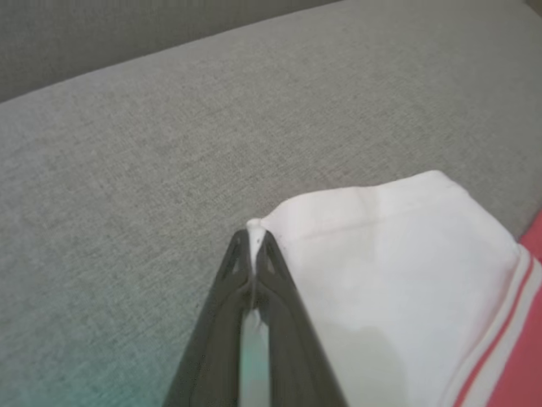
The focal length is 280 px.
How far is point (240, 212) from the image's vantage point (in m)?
0.116

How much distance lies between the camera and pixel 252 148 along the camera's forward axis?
0.133 meters

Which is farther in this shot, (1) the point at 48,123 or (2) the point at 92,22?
(2) the point at 92,22

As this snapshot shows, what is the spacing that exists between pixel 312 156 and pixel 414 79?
5.00 inches

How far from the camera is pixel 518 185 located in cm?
20.1

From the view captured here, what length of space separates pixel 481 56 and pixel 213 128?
0.293m

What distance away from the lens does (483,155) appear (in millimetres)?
199

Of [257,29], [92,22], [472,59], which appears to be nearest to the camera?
[257,29]

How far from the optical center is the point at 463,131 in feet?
0.663

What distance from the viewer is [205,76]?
0.148 metres

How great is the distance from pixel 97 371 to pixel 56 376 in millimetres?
12

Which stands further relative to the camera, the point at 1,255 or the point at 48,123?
the point at 48,123

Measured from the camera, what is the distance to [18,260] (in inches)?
3.29

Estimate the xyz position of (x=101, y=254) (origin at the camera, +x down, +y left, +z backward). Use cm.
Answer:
(1.8, 6.0, -9.3)

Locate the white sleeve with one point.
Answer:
(398,243)

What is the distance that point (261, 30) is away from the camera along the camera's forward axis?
186 millimetres

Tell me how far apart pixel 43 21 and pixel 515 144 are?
0.375 meters

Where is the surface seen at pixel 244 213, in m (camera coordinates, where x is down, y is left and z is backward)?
(0.004, 0.011, -0.116)
